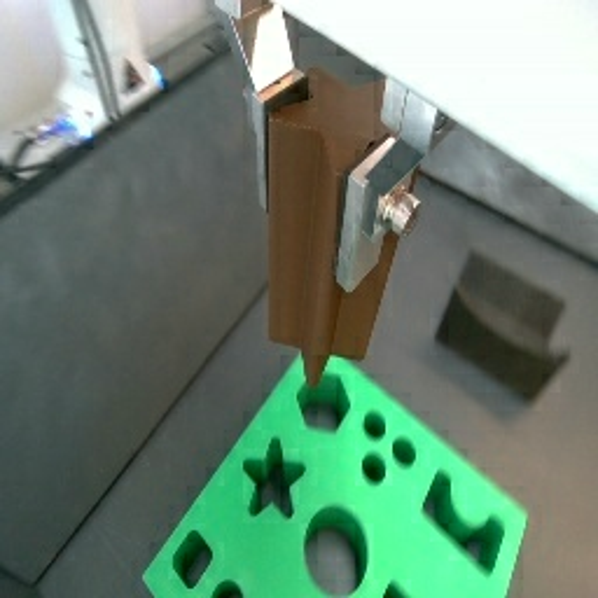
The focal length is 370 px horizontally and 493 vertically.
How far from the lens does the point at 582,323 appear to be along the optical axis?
1.540 ft

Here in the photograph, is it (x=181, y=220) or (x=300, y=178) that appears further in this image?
(x=181, y=220)

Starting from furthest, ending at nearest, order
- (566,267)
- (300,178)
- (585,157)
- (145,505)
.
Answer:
(566,267) → (145,505) → (300,178) → (585,157)

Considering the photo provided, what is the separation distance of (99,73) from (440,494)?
0.574 meters

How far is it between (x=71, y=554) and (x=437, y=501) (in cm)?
34.9

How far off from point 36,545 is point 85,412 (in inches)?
3.66

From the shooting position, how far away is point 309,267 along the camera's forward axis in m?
0.156

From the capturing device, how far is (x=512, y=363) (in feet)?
1.325

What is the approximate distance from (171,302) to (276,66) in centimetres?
31.5

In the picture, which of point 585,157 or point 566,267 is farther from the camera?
point 566,267

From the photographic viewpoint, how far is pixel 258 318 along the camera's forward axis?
473 mm

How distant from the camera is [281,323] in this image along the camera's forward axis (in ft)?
0.600

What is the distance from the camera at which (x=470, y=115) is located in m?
0.069

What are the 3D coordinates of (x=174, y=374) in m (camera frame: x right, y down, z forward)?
(-0.133, 0.062, 0.412)

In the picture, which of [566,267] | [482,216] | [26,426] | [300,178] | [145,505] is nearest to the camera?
[300,178]

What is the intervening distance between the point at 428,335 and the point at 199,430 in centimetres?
29.0

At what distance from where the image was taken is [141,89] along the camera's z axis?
1.810ft

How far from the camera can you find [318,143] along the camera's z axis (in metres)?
0.128

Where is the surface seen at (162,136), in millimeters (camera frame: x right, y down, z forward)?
(-148, -141, 416)

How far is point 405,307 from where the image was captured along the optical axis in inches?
19.03

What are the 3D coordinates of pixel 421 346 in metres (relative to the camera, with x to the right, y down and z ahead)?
(0.161, 0.042, 0.454)

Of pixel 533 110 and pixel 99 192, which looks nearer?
pixel 533 110

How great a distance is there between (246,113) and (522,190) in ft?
1.369
